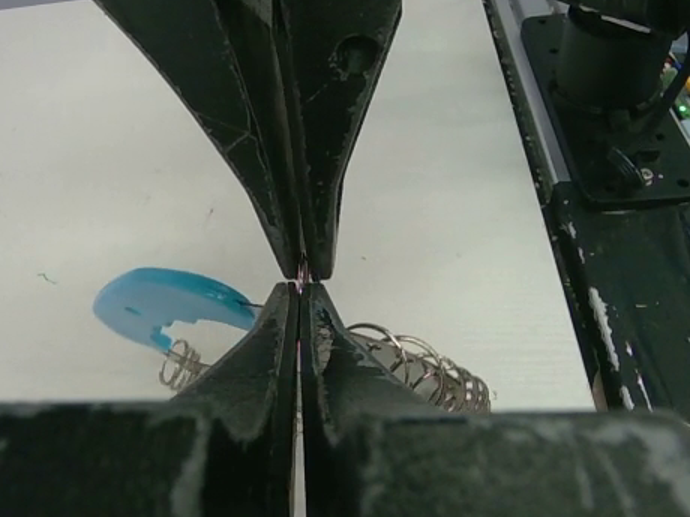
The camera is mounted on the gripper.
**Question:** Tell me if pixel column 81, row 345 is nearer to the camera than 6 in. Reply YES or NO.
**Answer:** NO

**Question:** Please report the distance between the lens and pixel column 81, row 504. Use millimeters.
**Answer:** 30 mm

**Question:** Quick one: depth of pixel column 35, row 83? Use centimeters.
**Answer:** 49.6 cm

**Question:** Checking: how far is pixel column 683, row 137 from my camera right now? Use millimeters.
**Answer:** 366 mm

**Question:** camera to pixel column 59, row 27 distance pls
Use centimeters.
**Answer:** 55.3 cm

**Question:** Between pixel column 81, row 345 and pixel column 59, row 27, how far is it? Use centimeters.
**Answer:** 38.5 cm

